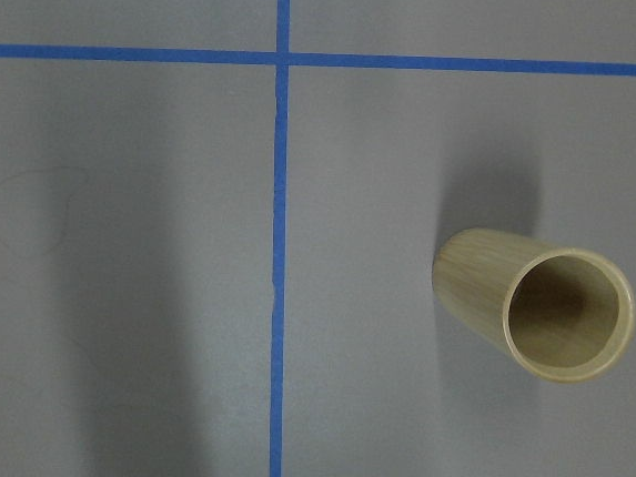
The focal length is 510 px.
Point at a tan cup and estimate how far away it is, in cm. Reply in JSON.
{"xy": [554, 305], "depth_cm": 37.5}
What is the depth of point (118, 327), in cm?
41.0
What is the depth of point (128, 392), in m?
0.41
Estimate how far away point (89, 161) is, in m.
0.40
